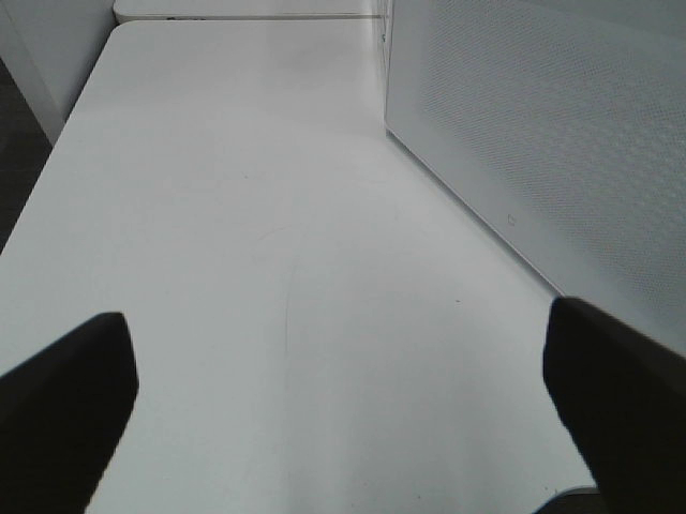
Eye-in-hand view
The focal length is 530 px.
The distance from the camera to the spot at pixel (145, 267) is 44.8 cm.
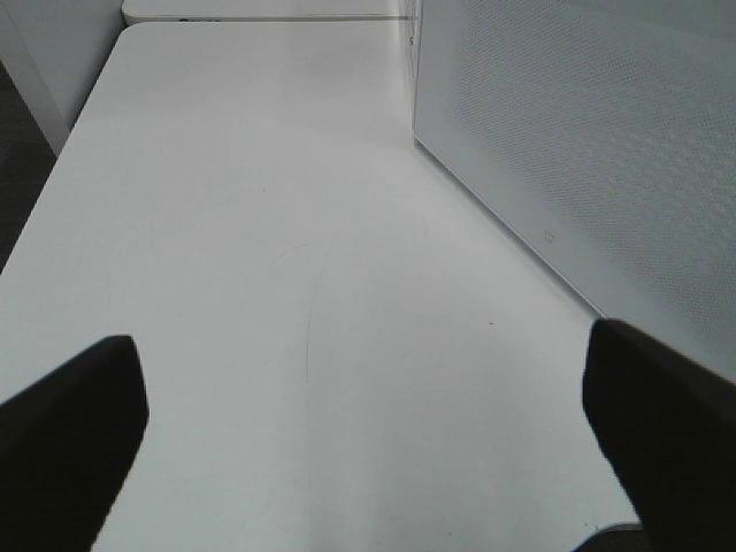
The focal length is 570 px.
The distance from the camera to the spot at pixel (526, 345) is 41.4 cm.
